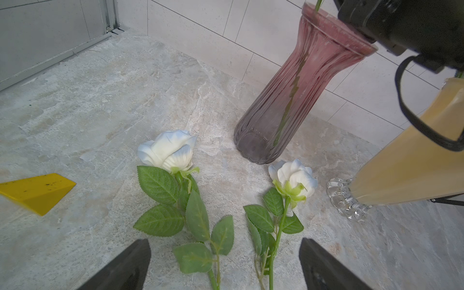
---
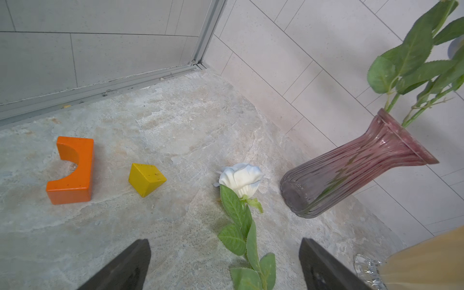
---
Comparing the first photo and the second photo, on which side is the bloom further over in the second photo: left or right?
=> Right.
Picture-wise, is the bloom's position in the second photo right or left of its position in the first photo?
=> Right.
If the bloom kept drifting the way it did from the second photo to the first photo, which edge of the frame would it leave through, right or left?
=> Left.
